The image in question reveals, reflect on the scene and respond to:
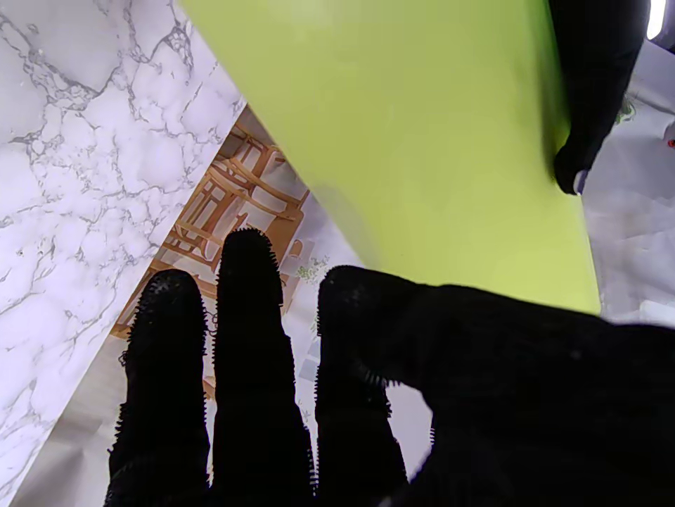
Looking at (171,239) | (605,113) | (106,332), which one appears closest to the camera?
(605,113)

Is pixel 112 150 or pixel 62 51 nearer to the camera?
pixel 62 51

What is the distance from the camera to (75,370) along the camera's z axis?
0.426 m

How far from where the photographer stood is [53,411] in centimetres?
41.6

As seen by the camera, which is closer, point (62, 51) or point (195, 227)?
point (62, 51)

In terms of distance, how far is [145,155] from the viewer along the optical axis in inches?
14.87

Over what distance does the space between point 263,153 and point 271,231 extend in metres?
0.207

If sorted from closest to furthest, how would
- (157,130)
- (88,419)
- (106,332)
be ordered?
(157,130)
(106,332)
(88,419)

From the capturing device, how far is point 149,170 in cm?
40.0

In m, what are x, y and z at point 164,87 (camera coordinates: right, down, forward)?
(-0.159, -0.153, 0.362)

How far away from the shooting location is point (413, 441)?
2.122ft

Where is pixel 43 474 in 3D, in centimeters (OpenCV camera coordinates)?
(-35.9, 27.1, 47.2)

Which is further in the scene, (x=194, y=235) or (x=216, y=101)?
(x=194, y=235)

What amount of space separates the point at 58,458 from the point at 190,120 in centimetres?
45.2

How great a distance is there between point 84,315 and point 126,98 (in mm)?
221

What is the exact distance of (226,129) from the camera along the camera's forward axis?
56.0cm

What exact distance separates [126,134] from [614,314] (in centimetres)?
90.9

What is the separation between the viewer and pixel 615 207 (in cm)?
95.3

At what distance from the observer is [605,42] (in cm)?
20.8

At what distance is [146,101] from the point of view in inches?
13.52

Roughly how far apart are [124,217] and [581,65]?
40.0 centimetres

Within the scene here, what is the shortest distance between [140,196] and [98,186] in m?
0.075

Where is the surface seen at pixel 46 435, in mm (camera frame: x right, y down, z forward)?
(-316, 198, 421)
